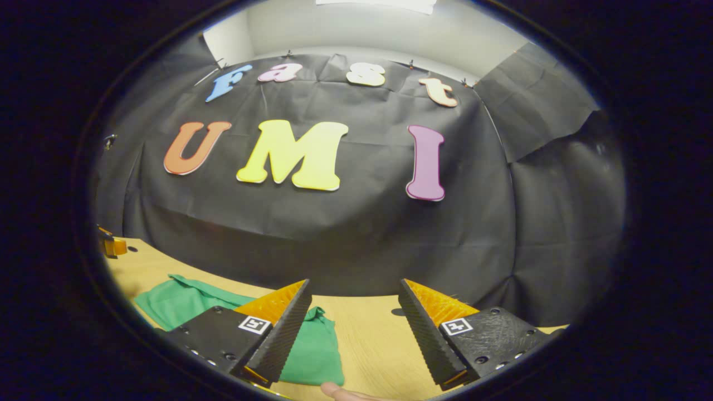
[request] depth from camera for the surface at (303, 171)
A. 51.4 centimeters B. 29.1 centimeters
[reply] A. 51.4 centimeters
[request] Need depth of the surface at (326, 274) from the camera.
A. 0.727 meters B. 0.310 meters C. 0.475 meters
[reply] C. 0.475 meters
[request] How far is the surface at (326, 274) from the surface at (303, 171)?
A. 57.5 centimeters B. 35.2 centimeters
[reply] B. 35.2 centimeters
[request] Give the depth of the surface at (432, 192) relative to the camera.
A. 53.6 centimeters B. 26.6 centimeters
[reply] A. 53.6 centimeters
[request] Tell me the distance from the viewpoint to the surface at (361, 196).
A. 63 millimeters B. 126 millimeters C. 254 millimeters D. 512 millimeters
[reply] D. 512 millimeters
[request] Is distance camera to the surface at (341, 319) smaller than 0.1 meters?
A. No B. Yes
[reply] A. No
